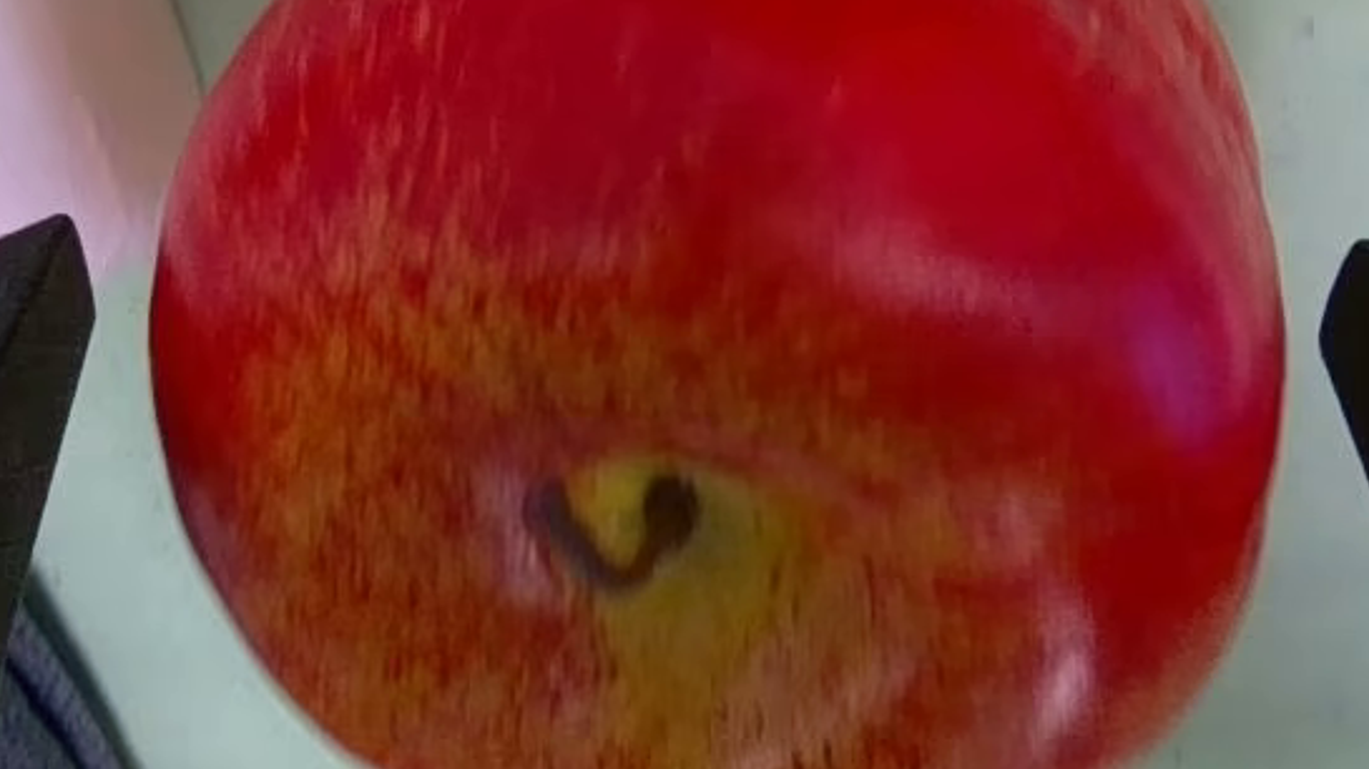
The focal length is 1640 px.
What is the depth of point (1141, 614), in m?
0.09
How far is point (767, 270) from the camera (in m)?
0.08
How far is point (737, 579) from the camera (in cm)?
9.3
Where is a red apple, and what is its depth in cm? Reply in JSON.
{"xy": [722, 335], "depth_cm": 8.3}
